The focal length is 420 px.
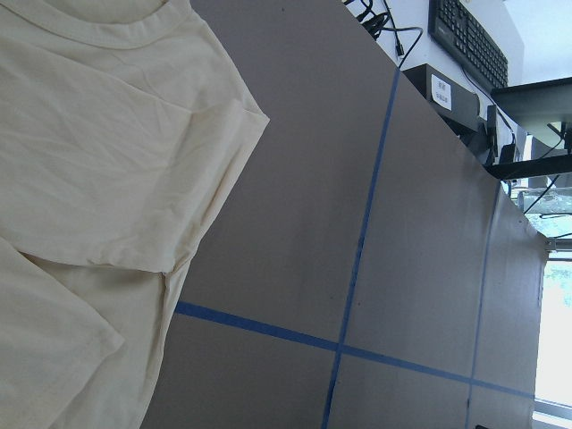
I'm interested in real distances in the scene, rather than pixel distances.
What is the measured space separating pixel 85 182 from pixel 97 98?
62 millimetres

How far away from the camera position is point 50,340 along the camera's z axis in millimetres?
268

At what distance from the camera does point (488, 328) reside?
2.654ft

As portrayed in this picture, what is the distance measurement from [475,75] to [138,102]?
957 millimetres

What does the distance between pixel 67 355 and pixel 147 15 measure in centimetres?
26.2

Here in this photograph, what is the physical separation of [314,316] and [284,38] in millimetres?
301

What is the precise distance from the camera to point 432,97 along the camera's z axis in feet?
2.480

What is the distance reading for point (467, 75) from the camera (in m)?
1.026

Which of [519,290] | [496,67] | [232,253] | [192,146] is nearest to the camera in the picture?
[192,146]

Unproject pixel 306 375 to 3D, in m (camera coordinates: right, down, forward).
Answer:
(0.021, 0.170, 0.444)

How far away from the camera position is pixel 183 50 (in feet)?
1.158

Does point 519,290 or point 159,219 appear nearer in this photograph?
point 159,219

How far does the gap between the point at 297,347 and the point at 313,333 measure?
0.090ft

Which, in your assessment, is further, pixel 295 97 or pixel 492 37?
pixel 492 37

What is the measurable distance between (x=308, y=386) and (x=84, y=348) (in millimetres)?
247

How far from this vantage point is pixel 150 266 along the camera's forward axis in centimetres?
30.0

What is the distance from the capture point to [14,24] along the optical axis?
10.43 inches

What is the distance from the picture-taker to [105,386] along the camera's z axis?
294 mm

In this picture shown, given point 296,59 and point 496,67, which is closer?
point 296,59

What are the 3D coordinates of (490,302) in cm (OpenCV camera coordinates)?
(40.1, 16.9, 81.7)

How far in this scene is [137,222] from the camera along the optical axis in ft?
1.024

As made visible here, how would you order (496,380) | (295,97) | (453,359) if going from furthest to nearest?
(496,380) → (453,359) → (295,97)

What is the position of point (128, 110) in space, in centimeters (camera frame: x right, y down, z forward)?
(-12.0, -8.1, 31.5)
